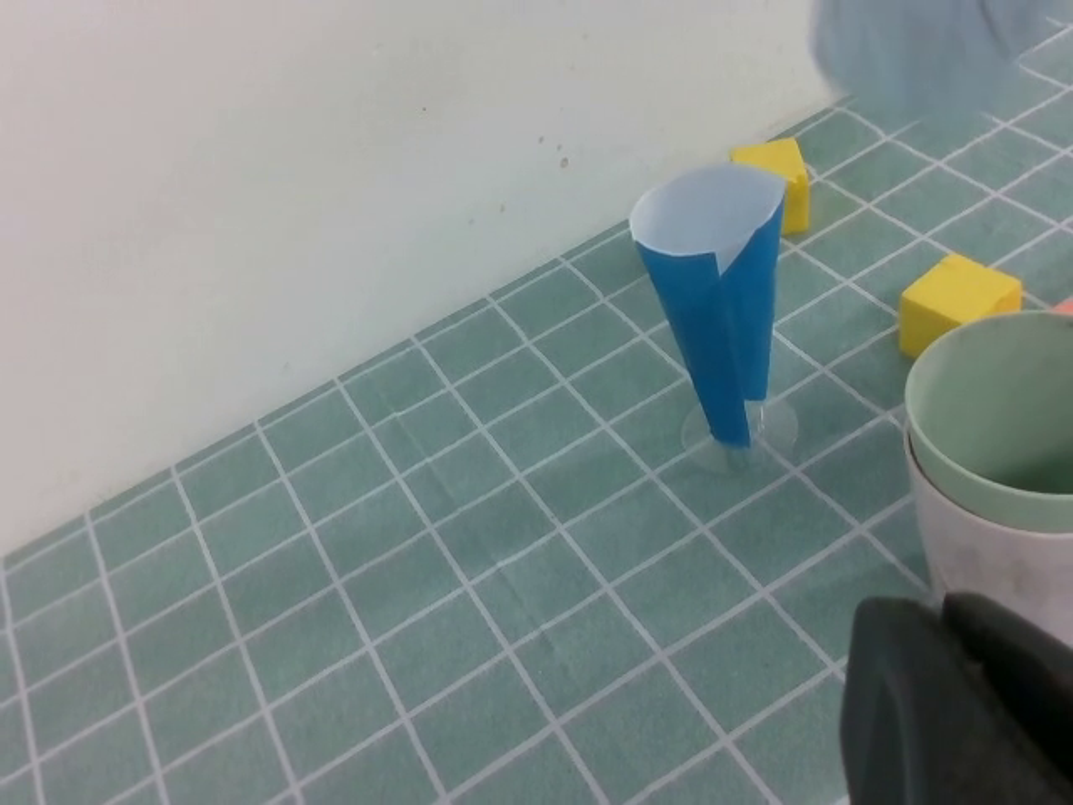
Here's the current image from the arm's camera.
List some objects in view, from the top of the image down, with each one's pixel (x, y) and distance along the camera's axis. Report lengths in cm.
- yellow block: [783, 158], 54.9 cm
- blue paper cone: [708, 240], 39.9 cm
- yellow block: [958, 290], 44.7 cm
- clear plastic stand: [772, 423], 46.5 cm

